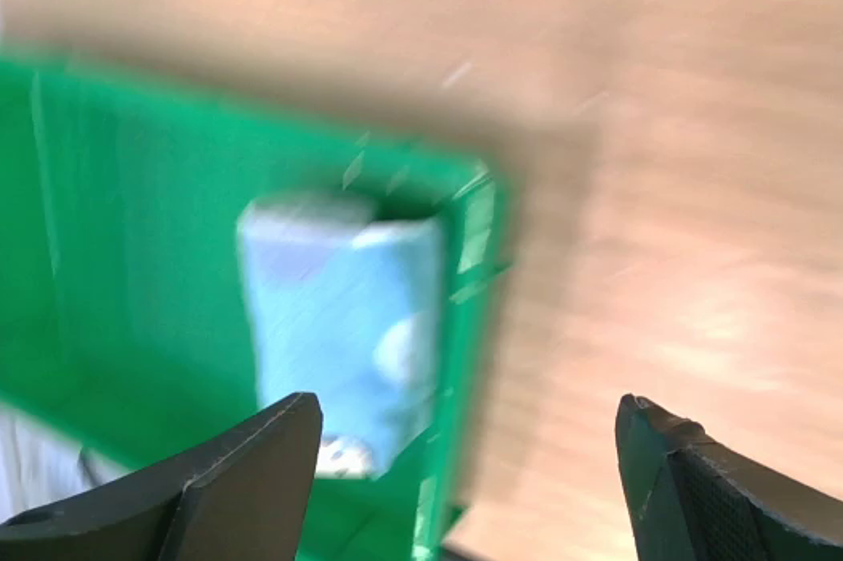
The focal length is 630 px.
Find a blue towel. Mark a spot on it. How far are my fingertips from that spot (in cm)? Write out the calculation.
Where the fingertips would meet: at (464, 413), depth ≈ 14.9 cm
Blue towel: at (343, 282), depth ≈ 28.9 cm
Ahead = object depth - fingertip depth = 28.9 - 14.9 = 14.0 cm
Right of the fingertips ≈ -5.8 cm
Down from the fingertips ≈ -4.3 cm
Total distance = sqrt(ahead^2 + right^2 + down^2) = sqrt(14.0^2 + (-5.8)^2 + (-4.3)^2) = 15.8 cm
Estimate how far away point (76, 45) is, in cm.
38.0
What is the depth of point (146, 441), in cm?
42.6
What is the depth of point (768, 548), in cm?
7.5
